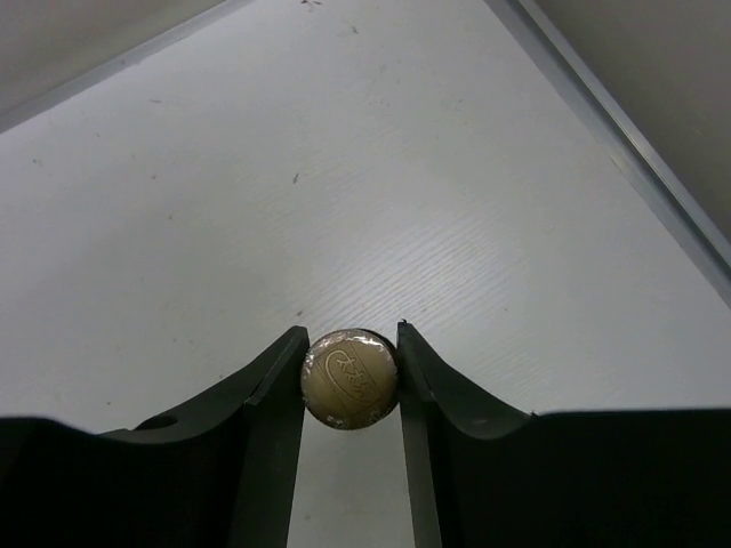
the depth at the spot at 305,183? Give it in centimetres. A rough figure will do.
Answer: Somewhere near 30 cm.
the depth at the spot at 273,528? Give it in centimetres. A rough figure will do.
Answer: Somewhere near 9 cm.
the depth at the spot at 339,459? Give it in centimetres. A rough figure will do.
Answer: Somewhere near 26 cm.
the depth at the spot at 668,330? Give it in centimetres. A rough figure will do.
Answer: Somewhere near 28 cm.
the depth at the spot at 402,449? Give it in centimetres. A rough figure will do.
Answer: Somewhere near 26 cm.
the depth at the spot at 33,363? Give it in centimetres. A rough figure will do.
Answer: Somewhere near 28 cm.
